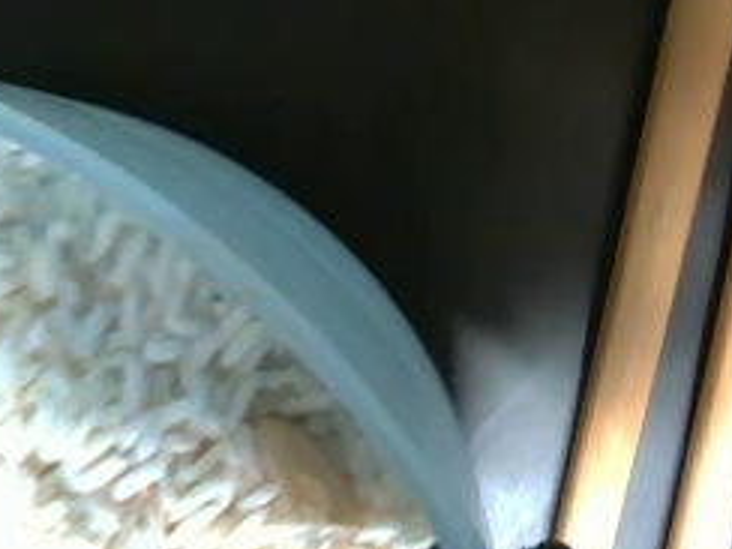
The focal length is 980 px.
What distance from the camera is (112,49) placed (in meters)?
0.111

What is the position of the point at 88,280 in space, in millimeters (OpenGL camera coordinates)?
(-30, -1, -112)

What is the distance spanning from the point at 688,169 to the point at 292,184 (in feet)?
0.150

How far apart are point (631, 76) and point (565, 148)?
11 millimetres

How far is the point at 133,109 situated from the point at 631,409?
6.9 cm

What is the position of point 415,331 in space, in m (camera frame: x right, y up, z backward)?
(0.006, -0.007, -0.119)

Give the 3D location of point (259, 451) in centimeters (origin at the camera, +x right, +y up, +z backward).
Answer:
(-1.2, -2.0, -11.4)

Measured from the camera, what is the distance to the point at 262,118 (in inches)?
4.42

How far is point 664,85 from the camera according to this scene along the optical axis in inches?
4.18

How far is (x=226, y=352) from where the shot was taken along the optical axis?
112 mm

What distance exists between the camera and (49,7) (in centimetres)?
11.0

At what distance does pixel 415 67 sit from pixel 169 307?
3.8cm

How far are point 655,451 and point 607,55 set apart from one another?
0.051 metres

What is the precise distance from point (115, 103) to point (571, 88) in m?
0.051

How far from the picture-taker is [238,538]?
0.117m

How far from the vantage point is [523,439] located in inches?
4.83

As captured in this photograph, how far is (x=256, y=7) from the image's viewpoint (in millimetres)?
108

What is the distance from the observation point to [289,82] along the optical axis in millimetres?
111
